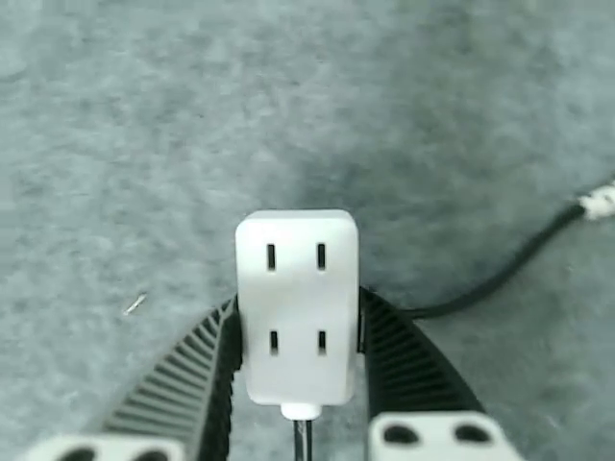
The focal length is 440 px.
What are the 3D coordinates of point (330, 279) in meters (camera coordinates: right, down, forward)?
(0.008, 0.013, 0.103)

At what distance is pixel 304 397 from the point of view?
0.11 metres

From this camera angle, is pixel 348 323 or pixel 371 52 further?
pixel 371 52

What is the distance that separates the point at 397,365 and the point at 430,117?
74 millimetres

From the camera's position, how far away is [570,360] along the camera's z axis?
0.461 feet

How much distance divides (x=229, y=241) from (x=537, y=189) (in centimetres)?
9.4

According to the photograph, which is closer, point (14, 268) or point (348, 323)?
point (348, 323)

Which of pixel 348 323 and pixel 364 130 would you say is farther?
pixel 364 130

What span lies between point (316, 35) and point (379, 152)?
0.04m

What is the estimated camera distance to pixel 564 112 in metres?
0.13

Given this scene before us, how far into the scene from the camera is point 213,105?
125 mm

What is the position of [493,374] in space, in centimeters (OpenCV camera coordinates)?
(6.2, 4.7, 13.9)

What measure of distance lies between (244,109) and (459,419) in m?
0.09

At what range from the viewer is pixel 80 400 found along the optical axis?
0.430 feet

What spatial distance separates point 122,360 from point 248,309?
52mm

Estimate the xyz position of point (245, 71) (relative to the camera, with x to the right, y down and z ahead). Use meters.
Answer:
(-0.015, -0.044, 0.124)

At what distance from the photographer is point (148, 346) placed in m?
0.13

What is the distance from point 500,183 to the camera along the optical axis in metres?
0.13

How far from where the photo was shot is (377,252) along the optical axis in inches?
5.19

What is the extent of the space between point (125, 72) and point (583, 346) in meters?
0.16

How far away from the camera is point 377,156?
0.13 metres
